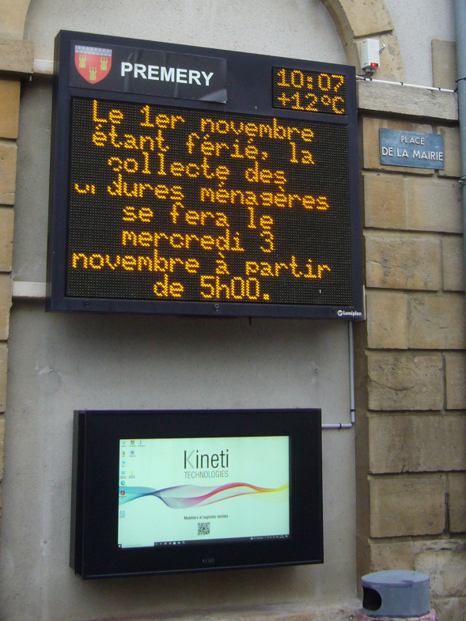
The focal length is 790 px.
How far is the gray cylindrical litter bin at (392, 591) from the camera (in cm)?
371.1
